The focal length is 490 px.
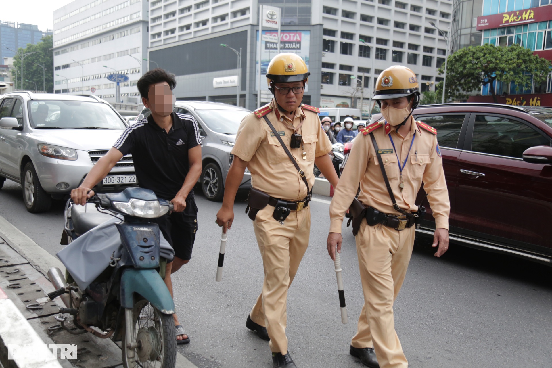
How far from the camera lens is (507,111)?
5.12m

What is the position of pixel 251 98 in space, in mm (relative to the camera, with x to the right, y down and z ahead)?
(-3665, -12861, 73250)

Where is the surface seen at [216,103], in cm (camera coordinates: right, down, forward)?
(-133, -182, 1093)

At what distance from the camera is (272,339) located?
9.79 feet

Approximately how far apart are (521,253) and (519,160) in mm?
912

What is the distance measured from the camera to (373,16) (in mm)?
77938

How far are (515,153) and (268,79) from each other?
3.08m

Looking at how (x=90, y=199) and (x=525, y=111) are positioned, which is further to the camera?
(x=525, y=111)

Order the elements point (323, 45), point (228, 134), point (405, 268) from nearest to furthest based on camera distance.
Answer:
point (405, 268) < point (228, 134) < point (323, 45)

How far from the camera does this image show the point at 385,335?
2.74 metres

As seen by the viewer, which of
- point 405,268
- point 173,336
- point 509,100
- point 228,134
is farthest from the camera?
point 509,100

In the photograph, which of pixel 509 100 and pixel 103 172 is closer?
pixel 103 172

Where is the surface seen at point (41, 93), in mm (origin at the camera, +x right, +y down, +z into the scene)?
(-4374, -1690, 9047)

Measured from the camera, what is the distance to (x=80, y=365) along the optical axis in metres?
2.99

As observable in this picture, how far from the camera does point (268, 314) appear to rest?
2982 mm

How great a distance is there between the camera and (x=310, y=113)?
3.33 m

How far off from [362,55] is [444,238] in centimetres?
7804

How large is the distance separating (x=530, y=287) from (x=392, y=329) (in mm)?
2780

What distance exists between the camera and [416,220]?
2996mm

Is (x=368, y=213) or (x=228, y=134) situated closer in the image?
(x=368, y=213)

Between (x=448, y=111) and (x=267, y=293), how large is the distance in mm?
3721

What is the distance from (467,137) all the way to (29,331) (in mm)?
4589

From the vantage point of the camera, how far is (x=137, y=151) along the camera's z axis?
10.5 feet
